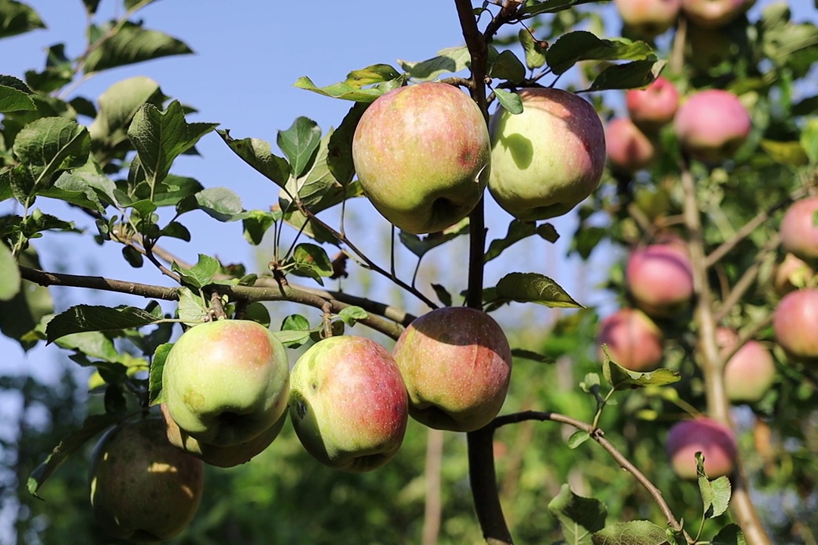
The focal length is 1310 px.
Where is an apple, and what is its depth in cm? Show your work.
Pixel: (422, 155)
Edges: (419, 83), (426, 231)
Span in the image = sqrt((426 - 419)^2 + (231 - 83)^2) = 148 px
True span: about 8.3 cm
Distance = focal length * true span / span in the image = 1310 * 8.3 / 148 = 73.5 cm
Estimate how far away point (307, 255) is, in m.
0.855
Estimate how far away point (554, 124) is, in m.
0.768
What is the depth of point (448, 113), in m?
0.726
